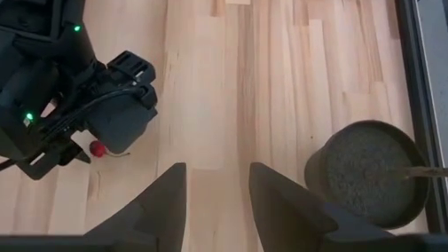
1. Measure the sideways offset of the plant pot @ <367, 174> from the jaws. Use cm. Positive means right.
+19.0
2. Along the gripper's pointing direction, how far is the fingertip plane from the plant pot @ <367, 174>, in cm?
19.4
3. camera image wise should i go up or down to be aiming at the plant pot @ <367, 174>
down
